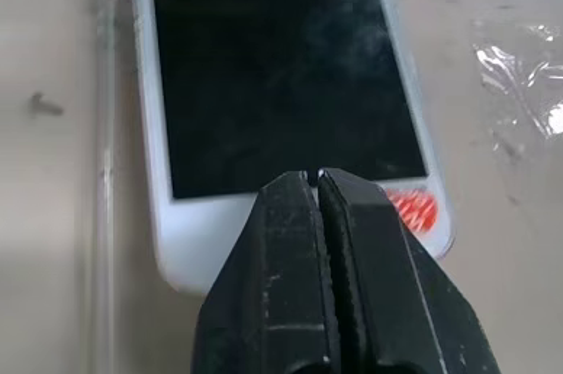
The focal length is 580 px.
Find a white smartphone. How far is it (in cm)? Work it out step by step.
Pixel: (277, 67)
Endpoints: (138, 59), (398, 24)
Apparent size = √((398 − 138)² + (59 − 24)²) = 262 px
True size ≈ 5.4 cm
Distance = focal length × true size / apparent size = 580 × 5.4 / 262 = 12.0 cm
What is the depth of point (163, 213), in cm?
9.7
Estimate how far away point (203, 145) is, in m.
0.103
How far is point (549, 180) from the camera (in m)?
0.125
